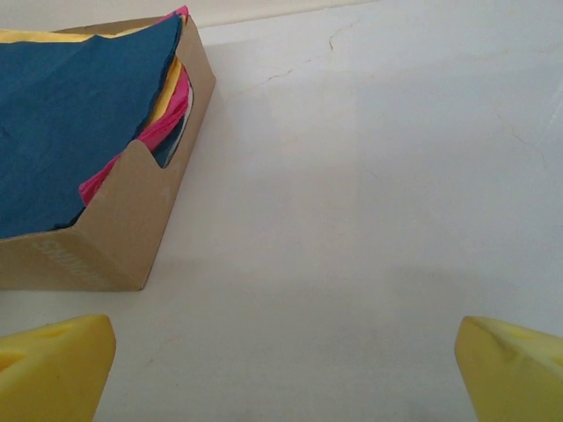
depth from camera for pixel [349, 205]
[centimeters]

Maybe 19.7 centimeters.

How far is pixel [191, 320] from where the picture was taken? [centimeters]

It's 17.0 centimeters away.

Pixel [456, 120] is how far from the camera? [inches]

Approximately 8.8 inches.

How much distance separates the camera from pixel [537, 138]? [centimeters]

Close to 20.3 centimeters.

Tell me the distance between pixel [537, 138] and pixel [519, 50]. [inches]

Around 3.9 inches, point to point.

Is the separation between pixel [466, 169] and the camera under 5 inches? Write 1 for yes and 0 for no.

0

